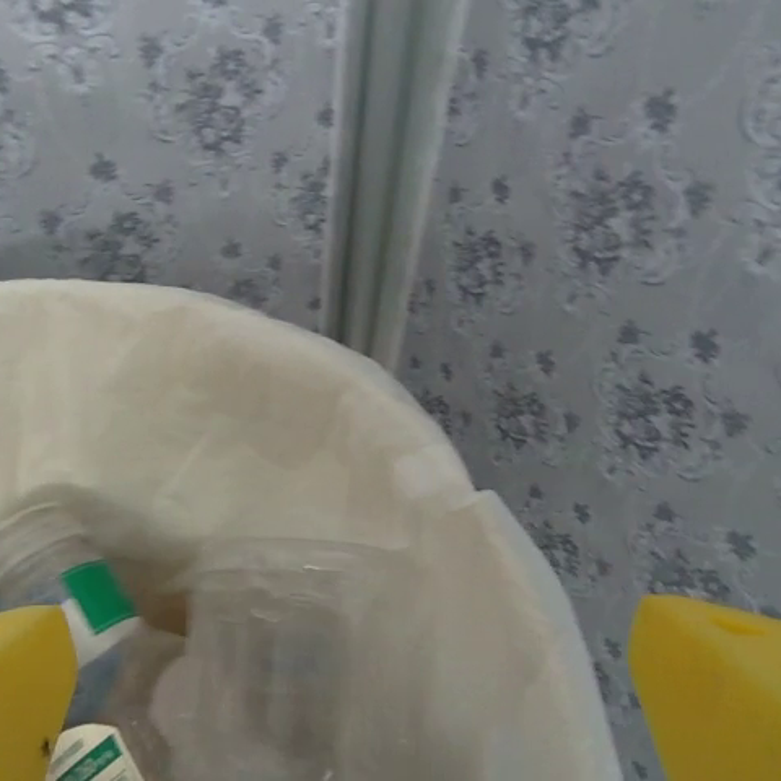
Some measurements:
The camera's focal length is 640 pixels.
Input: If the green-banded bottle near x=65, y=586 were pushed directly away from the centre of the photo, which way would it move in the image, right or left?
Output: left
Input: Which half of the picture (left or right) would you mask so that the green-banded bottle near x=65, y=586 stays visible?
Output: right
